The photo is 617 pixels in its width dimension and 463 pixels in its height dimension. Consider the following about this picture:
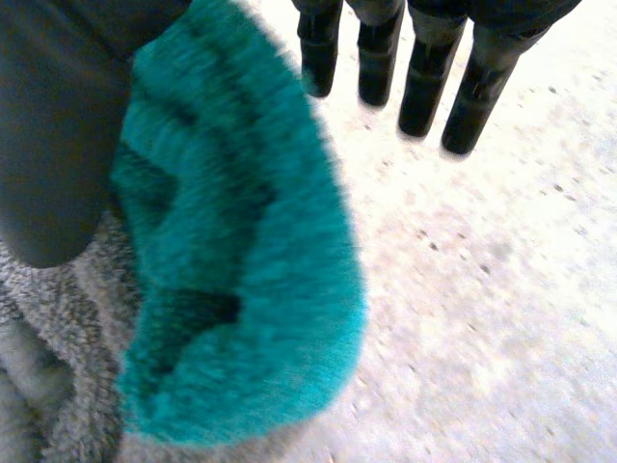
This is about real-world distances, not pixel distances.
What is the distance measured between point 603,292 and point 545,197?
0.465 ft

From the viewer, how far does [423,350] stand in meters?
0.52

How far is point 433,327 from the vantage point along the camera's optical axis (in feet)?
1.70

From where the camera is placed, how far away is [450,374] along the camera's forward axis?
51.1 centimetres

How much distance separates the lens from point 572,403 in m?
0.49

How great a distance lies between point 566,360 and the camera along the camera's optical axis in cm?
49.0

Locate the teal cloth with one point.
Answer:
(240,289)

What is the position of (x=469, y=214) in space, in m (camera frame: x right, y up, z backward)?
(0.223, 0.019, -0.516)

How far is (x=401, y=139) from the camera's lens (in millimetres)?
534

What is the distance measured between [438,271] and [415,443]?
9.32 inches

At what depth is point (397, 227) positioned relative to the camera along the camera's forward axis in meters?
0.53

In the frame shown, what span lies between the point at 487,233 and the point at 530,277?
7.9cm

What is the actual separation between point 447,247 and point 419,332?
122mm

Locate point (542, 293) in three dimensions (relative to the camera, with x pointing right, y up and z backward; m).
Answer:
(0.313, -0.086, -0.498)

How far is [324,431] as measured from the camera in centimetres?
53.4
